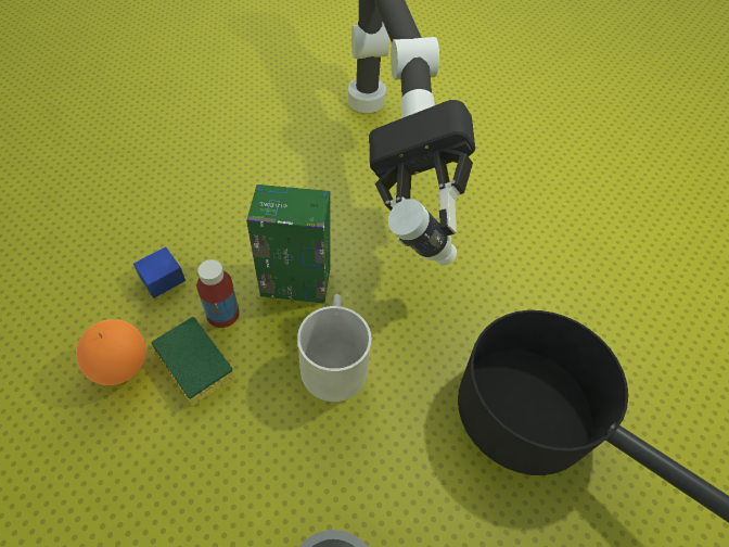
**I'd like the distance from the camera to the mug at (334, 348). Use cm.**
75.8 cm

**In three-dimensional space, how far apart are the bottle at (217, 294) and the box at (291, 242)? Use cm.**
11.7 cm

**Looking at this photo, what's the depth of the bottle at (217, 294)? Use cm.**
71.1 cm

**Pixel (515, 385) is how far from the camera? Use cm.**
74.1 cm

**Estimate the camera's range to the box at (291, 242). Use cm.**
69.6 cm

**How far away does the pot at (570, 408) sit from the point where this was shot? Use cm.**
72.7 cm

**What's the range from the camera to pixel (148, 35)? Use cm.**
116.6 cm

**Using depth, how far is the mug at (334, 348) from the pot at (570, 408)? Use cm.**
30.2 cm

